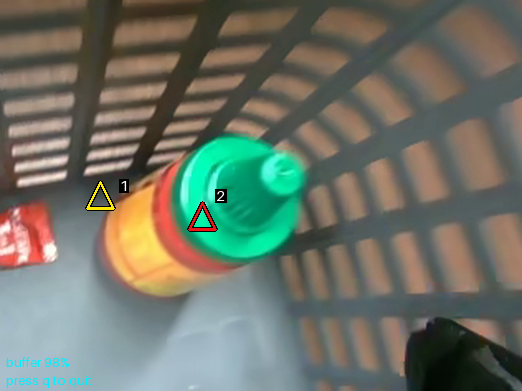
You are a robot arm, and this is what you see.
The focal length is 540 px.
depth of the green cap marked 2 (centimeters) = 16.3
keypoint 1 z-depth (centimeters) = 29.7
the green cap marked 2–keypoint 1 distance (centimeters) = 15.4
